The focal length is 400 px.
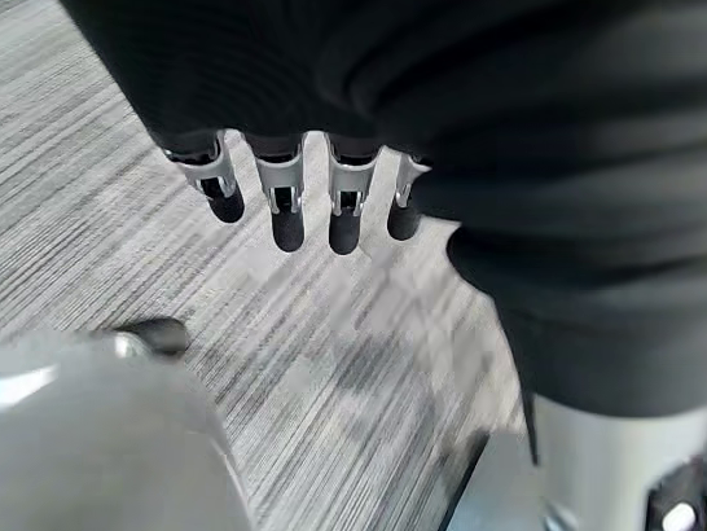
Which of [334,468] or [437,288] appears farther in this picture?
[437,288]

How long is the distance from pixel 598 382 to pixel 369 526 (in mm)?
667

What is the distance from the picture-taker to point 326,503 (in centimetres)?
57.7

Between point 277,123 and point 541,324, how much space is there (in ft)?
0.19

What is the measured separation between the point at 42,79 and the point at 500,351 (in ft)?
2.77

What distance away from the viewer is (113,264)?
1.620 ft

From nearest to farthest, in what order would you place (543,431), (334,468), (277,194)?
1. (543,431)
2. (277,194)
3. (334,468)

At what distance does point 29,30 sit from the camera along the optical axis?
497 mm

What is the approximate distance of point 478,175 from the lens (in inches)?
2.23

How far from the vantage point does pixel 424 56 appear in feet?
0.16

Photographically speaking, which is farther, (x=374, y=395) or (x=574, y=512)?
(x=374, y=395)

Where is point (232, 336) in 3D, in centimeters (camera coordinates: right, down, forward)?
(-16.9, 9.9, 55.1)

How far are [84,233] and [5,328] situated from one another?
133mm

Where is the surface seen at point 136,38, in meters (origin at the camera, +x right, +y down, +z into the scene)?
(-0.030, -0.031, 0.057)

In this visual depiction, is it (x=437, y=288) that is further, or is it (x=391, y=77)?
(x=437, y=288)

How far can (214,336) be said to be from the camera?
53.9 cm

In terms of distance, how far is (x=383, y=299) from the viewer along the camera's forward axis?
0.69 meters

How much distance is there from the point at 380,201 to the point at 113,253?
1.394ft

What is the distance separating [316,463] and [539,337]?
1.944 ft

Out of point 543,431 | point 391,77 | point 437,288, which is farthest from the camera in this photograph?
point 437,288

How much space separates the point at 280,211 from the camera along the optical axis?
6.76 inches

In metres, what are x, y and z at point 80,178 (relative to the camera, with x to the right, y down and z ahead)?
(-0.334, -0.107, 0.494)

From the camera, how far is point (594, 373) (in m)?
0.06
